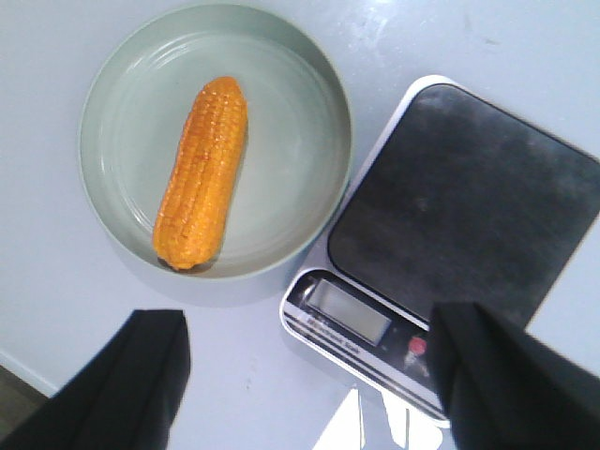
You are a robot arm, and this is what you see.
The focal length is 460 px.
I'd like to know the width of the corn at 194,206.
I'd say 4.2 centimeters.
